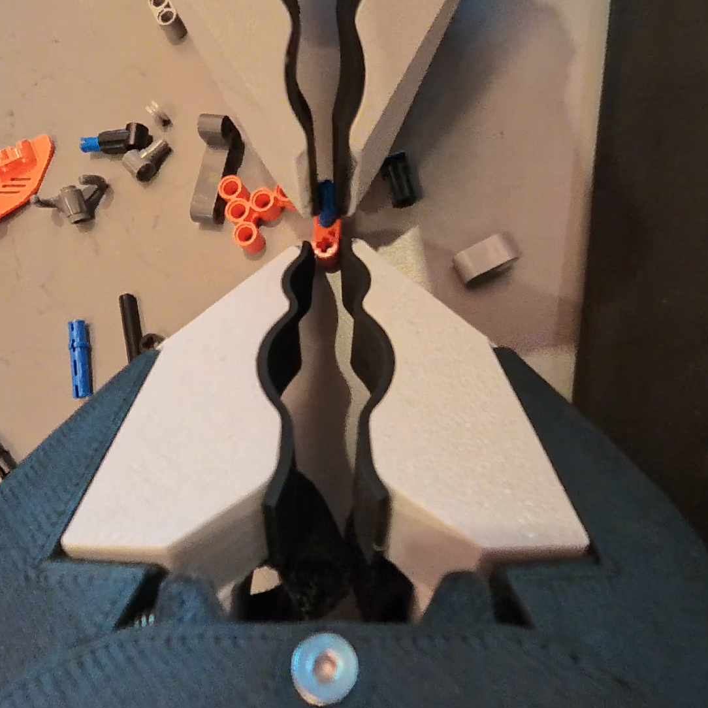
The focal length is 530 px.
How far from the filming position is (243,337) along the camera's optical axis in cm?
9.7

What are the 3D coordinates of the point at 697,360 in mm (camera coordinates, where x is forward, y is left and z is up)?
(115, -72, 0)

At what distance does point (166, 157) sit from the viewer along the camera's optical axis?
16.7 centimetres

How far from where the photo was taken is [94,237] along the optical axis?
16.7 cm

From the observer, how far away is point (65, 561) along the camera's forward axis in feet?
0.210

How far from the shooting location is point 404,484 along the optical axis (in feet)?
0.239

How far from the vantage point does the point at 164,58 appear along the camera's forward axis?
0.172m

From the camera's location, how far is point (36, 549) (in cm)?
6.4

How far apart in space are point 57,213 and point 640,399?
0.181 m

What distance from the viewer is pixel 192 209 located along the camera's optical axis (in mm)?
155

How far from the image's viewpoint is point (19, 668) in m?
0.054

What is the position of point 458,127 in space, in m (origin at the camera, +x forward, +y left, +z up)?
(0.151, -0.031, 0.068)

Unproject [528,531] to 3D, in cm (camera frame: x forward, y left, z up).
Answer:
(6.9, -2.1, -2.1)

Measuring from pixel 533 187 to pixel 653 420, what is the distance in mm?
68

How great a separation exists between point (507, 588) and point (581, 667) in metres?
0.011
